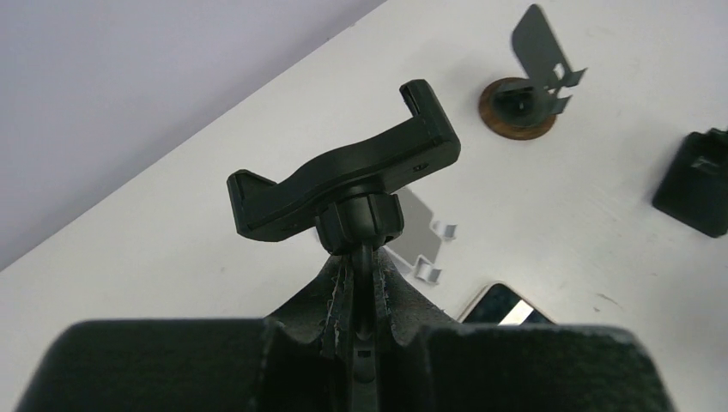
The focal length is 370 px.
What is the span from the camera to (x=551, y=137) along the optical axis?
0.443 m

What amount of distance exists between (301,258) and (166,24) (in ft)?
0.990

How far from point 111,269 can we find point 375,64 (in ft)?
1.360

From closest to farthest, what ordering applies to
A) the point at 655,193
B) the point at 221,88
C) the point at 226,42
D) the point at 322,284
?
1. the point at 322,284
2. the point at 655,193
3. the point at 226,42
4. the point at 221,88

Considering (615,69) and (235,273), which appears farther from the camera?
(615,69)

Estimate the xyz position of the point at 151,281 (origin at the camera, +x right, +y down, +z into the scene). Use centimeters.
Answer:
(-23.9, 7.9, 40.5)

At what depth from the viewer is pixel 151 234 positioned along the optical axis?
0.431 m

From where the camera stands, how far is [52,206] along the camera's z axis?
44.4cm

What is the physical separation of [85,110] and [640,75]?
668 mm

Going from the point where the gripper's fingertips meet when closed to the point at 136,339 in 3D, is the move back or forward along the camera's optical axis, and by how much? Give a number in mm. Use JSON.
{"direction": "back", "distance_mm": 117}

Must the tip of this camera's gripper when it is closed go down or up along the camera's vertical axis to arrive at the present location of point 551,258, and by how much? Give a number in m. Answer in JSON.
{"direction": "down", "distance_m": 0.032}

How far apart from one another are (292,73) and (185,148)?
0.178 meters

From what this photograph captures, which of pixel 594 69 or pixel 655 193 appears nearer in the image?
pixel 655 193

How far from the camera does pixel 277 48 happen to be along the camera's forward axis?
535 millimetres

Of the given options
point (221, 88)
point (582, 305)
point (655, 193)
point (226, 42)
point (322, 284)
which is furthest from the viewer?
point (221, 88)

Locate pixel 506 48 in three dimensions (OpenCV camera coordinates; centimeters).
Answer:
(18.8, -22.2, 50.9)

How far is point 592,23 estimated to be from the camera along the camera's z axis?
517 millimetres

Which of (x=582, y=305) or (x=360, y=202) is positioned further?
(x=582, y=305)

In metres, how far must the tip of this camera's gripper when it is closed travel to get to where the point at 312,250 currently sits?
0.265

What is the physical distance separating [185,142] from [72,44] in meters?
0.153

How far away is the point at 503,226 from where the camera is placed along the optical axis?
40.0 centimetres

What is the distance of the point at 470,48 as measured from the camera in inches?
20.28

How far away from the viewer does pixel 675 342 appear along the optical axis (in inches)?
13.34

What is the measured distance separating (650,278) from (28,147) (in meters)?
0.654

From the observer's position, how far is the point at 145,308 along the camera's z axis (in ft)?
1.290

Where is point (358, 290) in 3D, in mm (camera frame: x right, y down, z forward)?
(-3, 22, 101)

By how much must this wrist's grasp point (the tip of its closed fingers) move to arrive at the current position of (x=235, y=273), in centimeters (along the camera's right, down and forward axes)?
(-14.3, 5.0, 25.3)
